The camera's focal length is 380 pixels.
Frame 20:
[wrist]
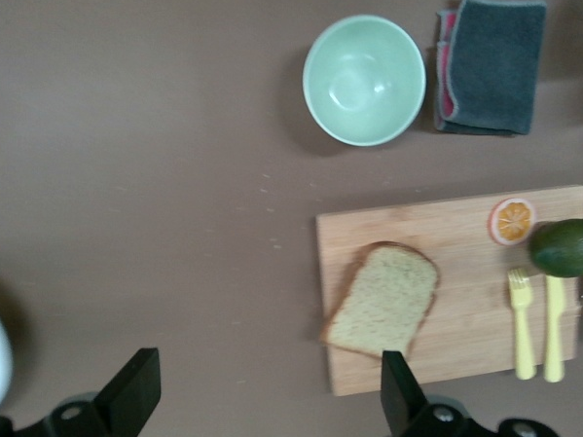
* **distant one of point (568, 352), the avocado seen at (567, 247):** point (568, 352)
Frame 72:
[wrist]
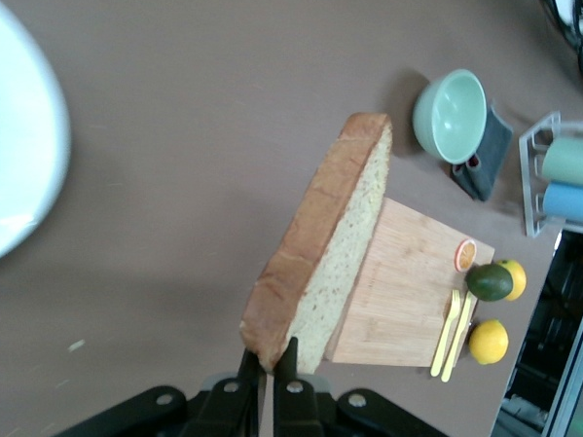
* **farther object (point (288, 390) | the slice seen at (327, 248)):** the slice seen at (327, 248)
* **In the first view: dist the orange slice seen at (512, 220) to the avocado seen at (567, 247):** 62 mm
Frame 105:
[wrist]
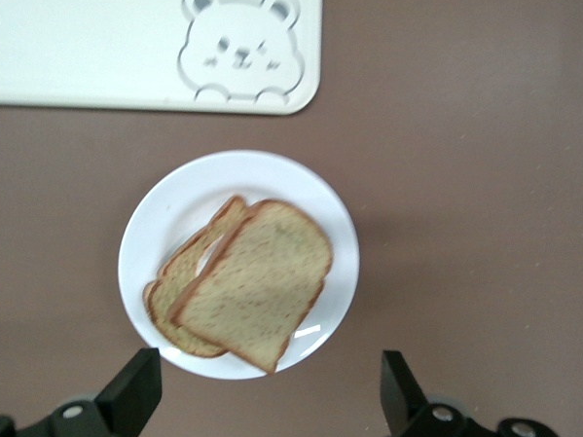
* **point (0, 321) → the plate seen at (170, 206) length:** 199 mm
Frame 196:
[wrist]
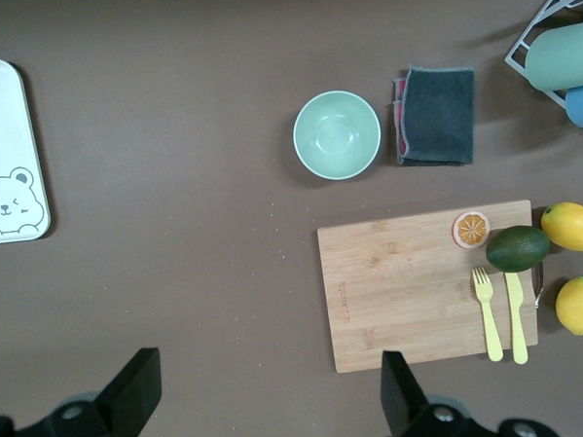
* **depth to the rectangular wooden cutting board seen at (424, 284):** 583 mm
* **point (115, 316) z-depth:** 608 mm
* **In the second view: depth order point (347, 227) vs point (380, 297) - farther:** point (380, 297)
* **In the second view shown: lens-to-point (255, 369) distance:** 133 mm
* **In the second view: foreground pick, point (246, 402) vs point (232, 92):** point (246, 402)
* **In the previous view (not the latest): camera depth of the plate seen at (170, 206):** 341 mm
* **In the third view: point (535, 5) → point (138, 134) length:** 431 mm
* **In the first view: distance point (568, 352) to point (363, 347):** 287 mm
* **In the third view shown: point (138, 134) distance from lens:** 350 mm
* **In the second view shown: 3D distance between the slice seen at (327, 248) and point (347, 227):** 26 mm
